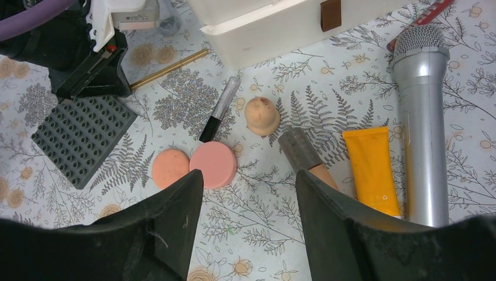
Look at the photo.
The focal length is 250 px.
If you stood behind the lens, would the grey studded baseplate be on your right compared to the orange tube?
Answer: No
If the grey studded baseplate is pushed straight away from the orange tube, which way does the grey studded baseplate slide in the image, left or right?
Answer: Left
